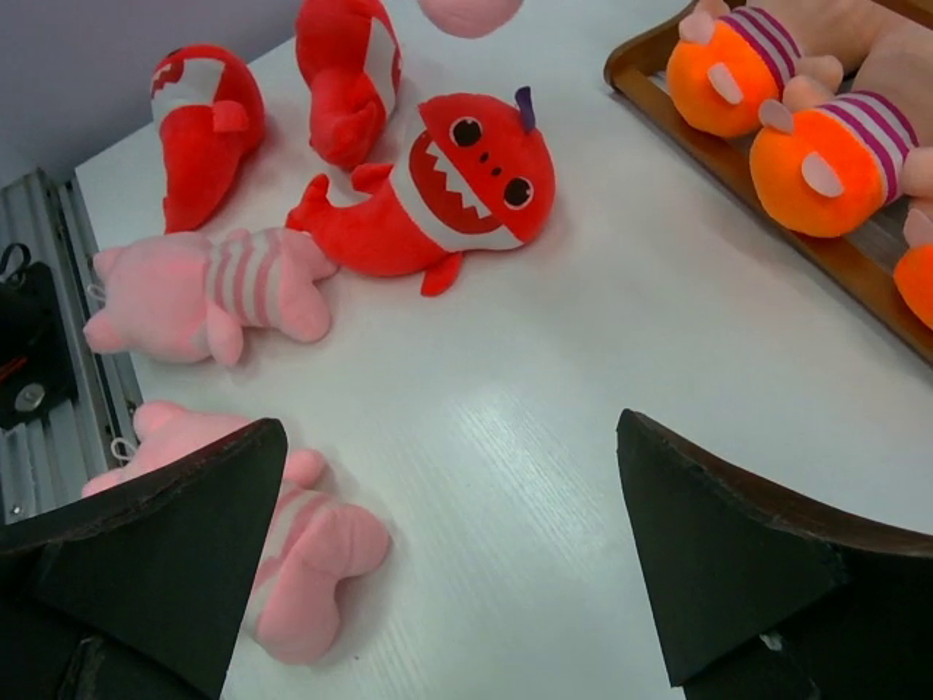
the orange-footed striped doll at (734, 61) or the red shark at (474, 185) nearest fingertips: the red shark
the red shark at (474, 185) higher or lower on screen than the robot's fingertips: higher
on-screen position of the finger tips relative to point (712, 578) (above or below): above
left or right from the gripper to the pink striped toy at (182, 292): left
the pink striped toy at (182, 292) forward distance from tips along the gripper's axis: 0.238 m
